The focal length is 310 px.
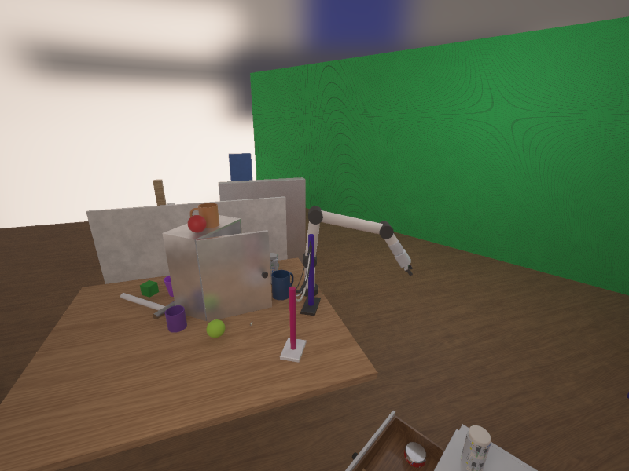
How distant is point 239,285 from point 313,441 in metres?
1.070

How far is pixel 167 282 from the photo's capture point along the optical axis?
137.1 cm

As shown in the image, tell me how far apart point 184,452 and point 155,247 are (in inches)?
44.38

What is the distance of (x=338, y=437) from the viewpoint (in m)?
1.699

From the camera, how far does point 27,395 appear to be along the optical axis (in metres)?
0.905

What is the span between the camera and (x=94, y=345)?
1106 mm

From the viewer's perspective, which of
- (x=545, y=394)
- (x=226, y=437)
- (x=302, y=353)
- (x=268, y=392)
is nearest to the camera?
(x=268, y=392)

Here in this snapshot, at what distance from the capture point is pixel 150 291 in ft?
4.594

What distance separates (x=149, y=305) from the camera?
4.293ft

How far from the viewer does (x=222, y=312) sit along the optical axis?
1243mm

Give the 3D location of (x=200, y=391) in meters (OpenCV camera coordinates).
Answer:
(-0.344, 0.470, 0.923)

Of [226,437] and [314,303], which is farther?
[226,437]

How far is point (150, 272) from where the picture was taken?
1.877 metres

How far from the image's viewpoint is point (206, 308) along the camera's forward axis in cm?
120.9

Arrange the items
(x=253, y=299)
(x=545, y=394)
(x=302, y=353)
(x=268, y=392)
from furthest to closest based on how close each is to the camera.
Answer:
(x=545, y=394) > (x=253, y=299) > (x=302, y=353) > (x=268, y=392)

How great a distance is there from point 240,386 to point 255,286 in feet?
1.355

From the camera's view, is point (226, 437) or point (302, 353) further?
point (226, 437)

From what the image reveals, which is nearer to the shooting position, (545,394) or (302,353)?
(302,353)

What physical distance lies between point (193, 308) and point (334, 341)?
1.924 feet

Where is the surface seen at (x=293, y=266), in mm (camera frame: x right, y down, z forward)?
(-116, 173, 1706)

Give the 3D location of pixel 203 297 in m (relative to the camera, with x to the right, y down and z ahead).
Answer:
(-0.436, 0.245, 1.203)

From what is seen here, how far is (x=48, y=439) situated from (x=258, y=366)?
1.813 ft

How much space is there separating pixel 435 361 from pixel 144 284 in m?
1.991
